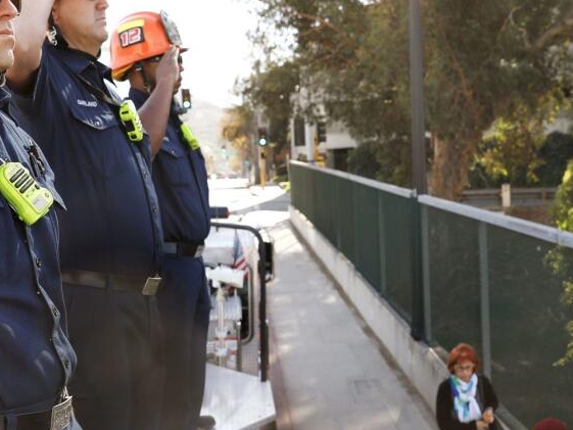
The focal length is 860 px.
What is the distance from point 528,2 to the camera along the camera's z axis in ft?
63.9

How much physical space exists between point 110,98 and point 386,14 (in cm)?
1754

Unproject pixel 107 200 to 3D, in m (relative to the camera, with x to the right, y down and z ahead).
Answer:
(-0.61, -0.05, 2.97)

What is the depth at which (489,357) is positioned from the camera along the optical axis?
634cm

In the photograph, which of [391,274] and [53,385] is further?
[391,274]

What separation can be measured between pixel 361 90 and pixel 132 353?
2193 cm

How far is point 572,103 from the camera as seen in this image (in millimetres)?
18284

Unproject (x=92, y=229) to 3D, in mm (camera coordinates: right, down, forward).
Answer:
(-656, 49, 2937)

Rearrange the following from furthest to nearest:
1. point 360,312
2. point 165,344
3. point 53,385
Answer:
point 360,312 > point 165,344 > point 53,385

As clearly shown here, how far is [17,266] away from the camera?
5.97ft

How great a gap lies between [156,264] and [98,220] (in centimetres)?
26

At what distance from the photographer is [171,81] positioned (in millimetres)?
3657

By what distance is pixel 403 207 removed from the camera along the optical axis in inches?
357

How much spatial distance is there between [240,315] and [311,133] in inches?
2140

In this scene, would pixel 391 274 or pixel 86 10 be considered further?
pixel 391 274

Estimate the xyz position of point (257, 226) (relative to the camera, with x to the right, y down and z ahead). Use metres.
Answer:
(-0.24, 0.10, 7.31)

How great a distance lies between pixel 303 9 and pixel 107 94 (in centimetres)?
2079

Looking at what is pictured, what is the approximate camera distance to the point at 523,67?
19859 mm

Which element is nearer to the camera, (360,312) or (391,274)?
(391,274)

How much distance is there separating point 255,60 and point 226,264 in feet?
59.0

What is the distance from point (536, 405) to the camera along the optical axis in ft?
17.6

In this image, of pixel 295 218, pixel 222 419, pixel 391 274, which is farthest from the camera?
pixel 295 218

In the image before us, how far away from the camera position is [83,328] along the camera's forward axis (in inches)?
113
